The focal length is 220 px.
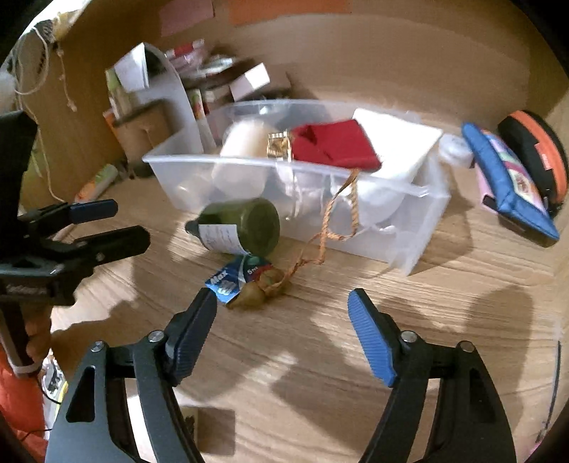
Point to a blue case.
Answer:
(509, 177)

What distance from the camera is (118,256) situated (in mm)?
107

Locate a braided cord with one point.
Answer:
(330, 220)

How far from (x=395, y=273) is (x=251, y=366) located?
12.4 centimetres

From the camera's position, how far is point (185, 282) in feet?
0.56

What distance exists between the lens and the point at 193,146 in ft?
0.79

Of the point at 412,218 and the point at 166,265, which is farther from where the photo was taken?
the point at 166,265

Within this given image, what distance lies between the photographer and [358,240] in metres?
0.15

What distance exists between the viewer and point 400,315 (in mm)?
130

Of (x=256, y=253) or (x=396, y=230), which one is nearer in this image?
(x=396, y=230)

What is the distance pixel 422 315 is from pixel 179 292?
0.619 feet

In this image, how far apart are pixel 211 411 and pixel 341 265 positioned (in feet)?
0.47

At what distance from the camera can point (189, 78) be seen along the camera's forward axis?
0.25 m

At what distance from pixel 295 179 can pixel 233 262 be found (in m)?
0.08

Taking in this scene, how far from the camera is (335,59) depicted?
0.26 meters

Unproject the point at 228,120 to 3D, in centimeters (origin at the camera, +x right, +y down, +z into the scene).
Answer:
(-7.8, -17.1, 28.5)

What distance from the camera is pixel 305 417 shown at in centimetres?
9.6

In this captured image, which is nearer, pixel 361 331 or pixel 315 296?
pixel 361 331

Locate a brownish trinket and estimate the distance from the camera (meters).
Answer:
(262,289), 0.146 meters

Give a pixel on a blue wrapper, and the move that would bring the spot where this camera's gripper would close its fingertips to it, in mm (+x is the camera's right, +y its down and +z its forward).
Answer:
(231, 277), offset (-39, -6, 31)

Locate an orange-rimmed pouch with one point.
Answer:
[541, 150]

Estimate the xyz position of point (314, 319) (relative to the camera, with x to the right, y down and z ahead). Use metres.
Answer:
(0.022, 0.055, 0.139)
